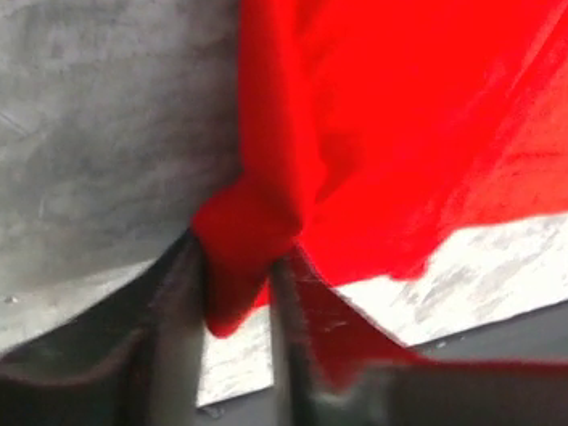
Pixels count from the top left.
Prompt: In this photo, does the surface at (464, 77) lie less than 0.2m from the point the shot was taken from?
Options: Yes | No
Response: Yes

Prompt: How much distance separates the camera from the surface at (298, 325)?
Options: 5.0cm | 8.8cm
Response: 8.8cm

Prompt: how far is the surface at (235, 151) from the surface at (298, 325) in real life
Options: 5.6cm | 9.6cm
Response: 5.6cm

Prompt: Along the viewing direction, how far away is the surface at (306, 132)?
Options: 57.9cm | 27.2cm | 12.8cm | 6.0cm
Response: 12.8cm

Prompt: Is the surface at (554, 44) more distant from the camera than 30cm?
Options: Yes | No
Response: No

